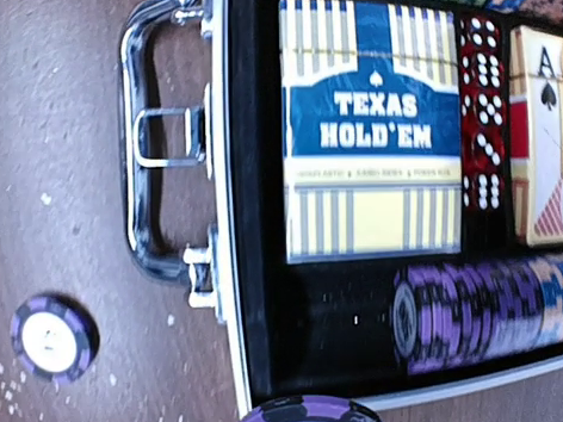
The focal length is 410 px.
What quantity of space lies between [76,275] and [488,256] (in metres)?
0.17

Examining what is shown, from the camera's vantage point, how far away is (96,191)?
0.494 feet

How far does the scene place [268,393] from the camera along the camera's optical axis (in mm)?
127

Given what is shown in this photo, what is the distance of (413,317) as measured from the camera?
0.13 metres

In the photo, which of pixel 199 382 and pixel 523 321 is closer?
pixel 523 321

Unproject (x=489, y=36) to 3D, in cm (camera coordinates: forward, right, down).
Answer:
(13.7, 8.2, -7.1)

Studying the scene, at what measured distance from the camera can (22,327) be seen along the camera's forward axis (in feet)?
0.48

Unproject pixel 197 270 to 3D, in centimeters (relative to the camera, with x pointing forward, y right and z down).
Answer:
(12.9, -2.8, 1.9)

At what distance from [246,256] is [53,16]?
13.2 centimetres

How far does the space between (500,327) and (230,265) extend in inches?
3.76

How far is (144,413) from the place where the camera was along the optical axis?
16.1cm

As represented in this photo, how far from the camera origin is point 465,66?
14.3 cm

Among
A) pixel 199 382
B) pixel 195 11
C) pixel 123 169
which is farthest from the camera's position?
pixel 199 382

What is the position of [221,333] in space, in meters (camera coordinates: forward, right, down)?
(0.161, -0.025, 0.050)

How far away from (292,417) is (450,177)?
0.323ft

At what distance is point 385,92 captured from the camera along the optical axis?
0.13m

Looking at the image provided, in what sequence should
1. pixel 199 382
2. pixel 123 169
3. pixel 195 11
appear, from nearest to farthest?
pixel 195 11
pixel 123 169
pixel 199 382

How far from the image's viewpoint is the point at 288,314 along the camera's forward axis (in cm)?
15.5

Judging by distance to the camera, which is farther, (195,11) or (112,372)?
(112,372)

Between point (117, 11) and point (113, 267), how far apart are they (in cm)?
10.5

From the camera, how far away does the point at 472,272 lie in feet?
0.44

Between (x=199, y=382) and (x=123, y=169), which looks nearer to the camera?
(x=123, y=169)

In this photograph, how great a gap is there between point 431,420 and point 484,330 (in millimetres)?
83
